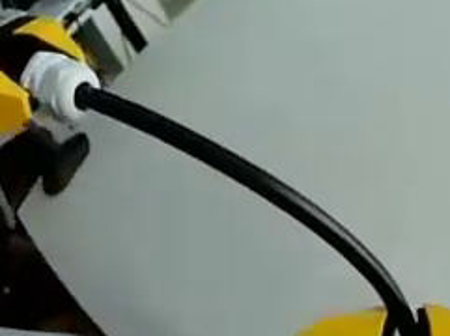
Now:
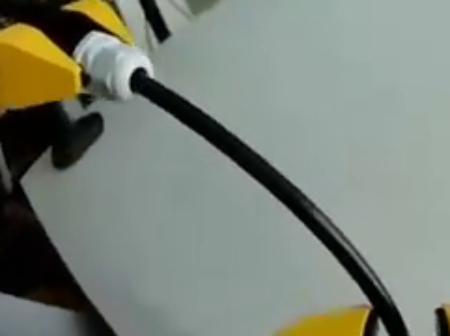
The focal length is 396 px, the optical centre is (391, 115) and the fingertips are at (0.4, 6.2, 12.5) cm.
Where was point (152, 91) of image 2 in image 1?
[105, 104]
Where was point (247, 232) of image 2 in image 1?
[239, 233]
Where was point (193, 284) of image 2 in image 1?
[191, 292]
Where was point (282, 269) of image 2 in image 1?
[281, 267]
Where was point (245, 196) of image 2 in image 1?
[233, 198]
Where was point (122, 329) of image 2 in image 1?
out of view
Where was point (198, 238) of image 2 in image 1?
[192, 245]
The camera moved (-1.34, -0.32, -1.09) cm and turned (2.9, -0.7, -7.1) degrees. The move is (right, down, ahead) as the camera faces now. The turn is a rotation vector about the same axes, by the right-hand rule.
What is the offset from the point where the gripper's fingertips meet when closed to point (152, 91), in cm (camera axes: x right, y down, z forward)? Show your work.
Match in image 1: (105, 104)
Lens distortion: too large to triangulate
Depth by eye ≈ 10.1 cm
Right of the camera ≈ -7.0 cm
Down from the camera ≈ -0.7 cm
From the fingertips = (right, down, depth) - fingertips = (-7.0, -0.7, 10.1) - (0.4, 6.2, 12.5) = (-7.4, -6.9, -2.4) cm
Would the fingertips close on that exact spot? no
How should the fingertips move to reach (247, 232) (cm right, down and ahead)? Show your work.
Match in image 1: (239, 233)
Lens distortion: too large to triangulate
Depth by eye ≈ 29.3 cm
Right of the camera ≈ -11.6 cm
Down from the camera ≈ 9.4 cm
From the fingertips = (right, down, depth) - fingertips = (-11.6, 9.4, 29.3) - (0.4, 6.2, 12.5) = (-12.0, 3.2, 16.8) cm
Would the fingertips close on that exact spot? no
